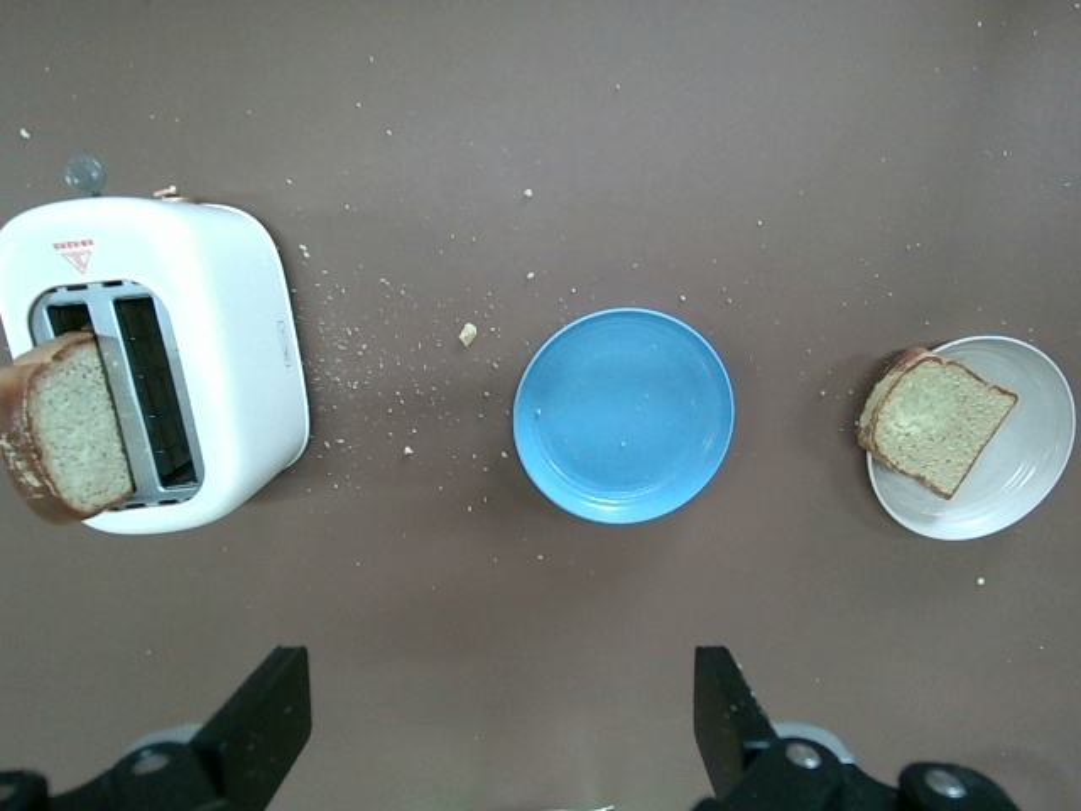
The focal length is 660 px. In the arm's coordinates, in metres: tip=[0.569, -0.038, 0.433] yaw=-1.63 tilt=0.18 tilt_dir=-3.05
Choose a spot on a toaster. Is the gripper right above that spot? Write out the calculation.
Toaster: pixel (174, 279)
Going straight down, the gripper lands at: (519, 354)
Gap right in the picture: about -0.211 m
Gap up in the picture: about 0.083 m
Picture right, in the arm's axes = (cos(yaw), sin(yaw)) = (cos(-1.63), sin(-1.63)) = (-0.059, -0.998)
Picture up, in the arm's axes = (-sin(yaw), cos(yaw)) = (0.998, -0.059)
Move = gap right * picture right + gap up * picture up = -0.211 * (-0.059, -0.998) + 0.083 * (0.998, -0.059) = (0.095, 0.206) m
Target = tip + move = (0.569, -0.038) + (0.095, 0.206) = (0.664, 0.168) m
Distance to move = sqrt(0.095^2 + 0.206^2) = 0.227 m
Lined up (within 0.02 m)? 0.227 >= 0.02, so no
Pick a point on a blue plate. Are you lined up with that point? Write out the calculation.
Blue plate: pixel (625, 406)
Going straight down, the gripper lands at: (519, 354)
Gap right in the picture: about 0.095 m
Gap up in the picture: about -0.048 m
Picture right, in the arm's axes = (cos(yaw), sin(yaw)) = (cos(-1.63), sin(-1.63)) = (-0.059, -0.998)
Picture up, in the arm's axes = (-sin(yaw), cos(yaw)) = (0.998, -0.059)
Move = gap right * picture right + gap up * picture up = 0.095 * (-0.059, -0.998) + (-0.048) * (0.998, -0.059) = (-0.054, -0.092) m
Target = tip + move = (0.569, -0.038) + (-0.054, -0.092) = (0.515, -0.130) m
Distance to move = sqrt((-0.054)^2 + (-0.092)^2) = 0.107 m
Lined up (within 0.02 m)? 0.107 >= 0.02, so no
